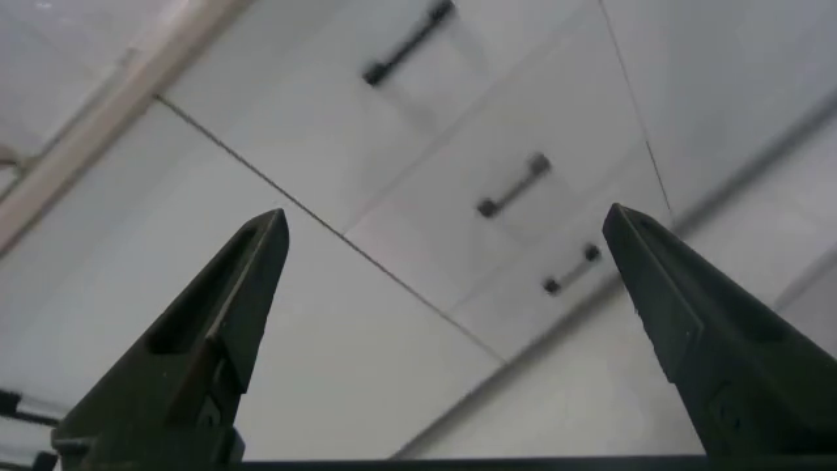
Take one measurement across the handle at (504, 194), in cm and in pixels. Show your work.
Actual size ≈ 10.6 cm
Edge pixels: (481, 215), (546, 158)
Size in pixels = √((546 − 481)² + (215 − 158)²) = 86 px
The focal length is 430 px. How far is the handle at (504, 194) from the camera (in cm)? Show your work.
Depth = focal length × actual size / size in pixels = 430 × 10.6 / 86 = 53.0 cm
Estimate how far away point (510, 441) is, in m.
0.760
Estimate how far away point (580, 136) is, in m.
0.533
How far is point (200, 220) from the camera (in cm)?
41.8
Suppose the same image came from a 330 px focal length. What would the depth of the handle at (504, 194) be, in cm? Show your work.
Depth = focal length × actual size / size in pixels = 330 × 10.6 / 86 = 40.7 cm
